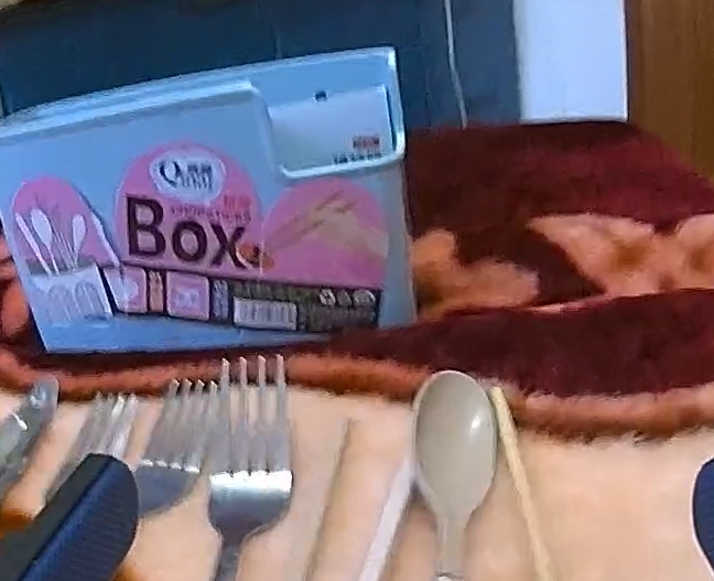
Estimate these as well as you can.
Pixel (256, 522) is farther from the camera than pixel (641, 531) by 2.7 centimetres.
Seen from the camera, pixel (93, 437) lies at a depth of 23.2 centimetres.
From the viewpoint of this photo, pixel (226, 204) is 26.2 centimetres away.
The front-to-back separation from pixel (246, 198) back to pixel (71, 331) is 4.1 centimetres.
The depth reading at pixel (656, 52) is 127.2 centimetres.
